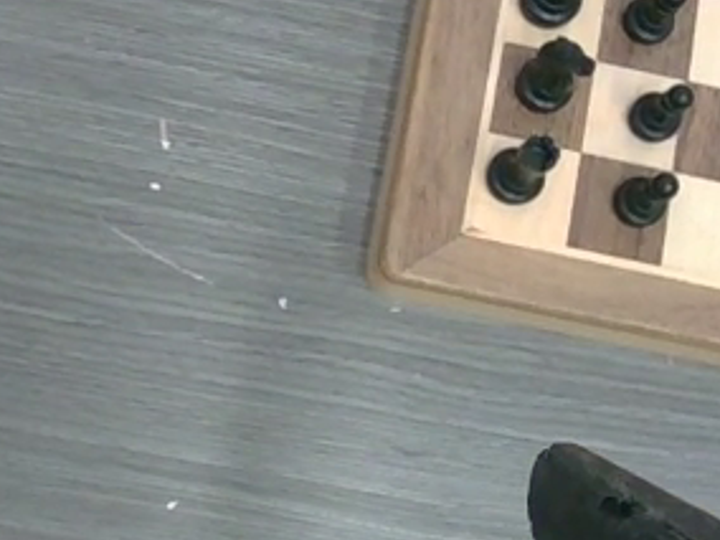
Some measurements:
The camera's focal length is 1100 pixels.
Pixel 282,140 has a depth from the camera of 0.363m.
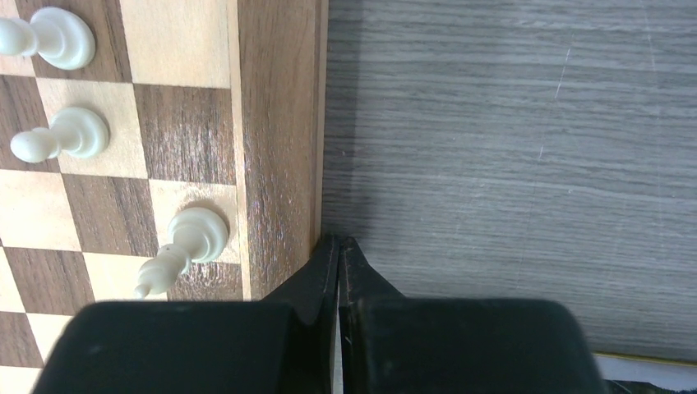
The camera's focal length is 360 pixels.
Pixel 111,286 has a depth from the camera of 0.134m.
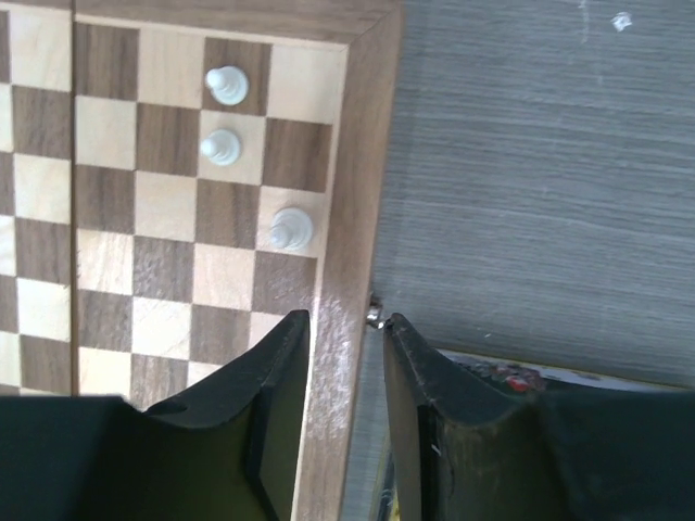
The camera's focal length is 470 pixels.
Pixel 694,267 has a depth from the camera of 0.235m.
